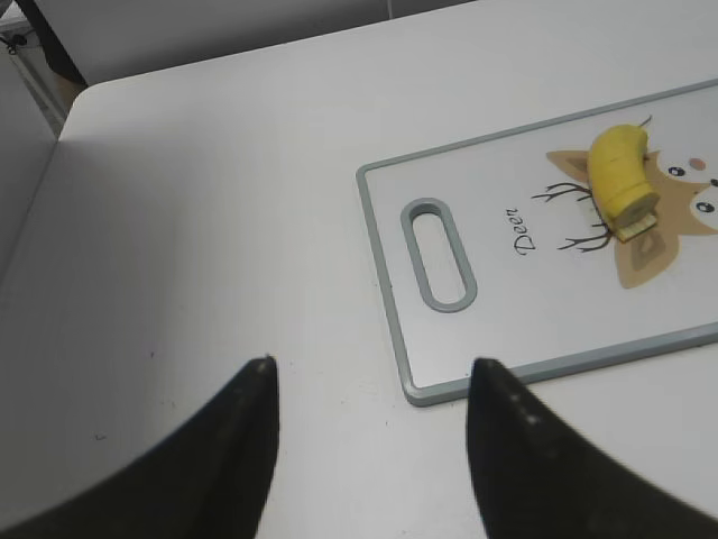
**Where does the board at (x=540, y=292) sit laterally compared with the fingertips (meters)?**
0.117 meters right

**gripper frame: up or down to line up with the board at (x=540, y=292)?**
down

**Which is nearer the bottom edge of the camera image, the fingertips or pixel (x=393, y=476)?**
pixel (x=393, y=476)

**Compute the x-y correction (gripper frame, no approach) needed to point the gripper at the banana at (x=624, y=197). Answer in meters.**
0.176 meters right and 0.024 meters down

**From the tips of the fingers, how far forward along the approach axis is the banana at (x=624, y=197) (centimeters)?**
26.9 centimeters

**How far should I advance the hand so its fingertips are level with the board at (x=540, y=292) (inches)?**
9.5 inches

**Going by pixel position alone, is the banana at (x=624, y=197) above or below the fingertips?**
above

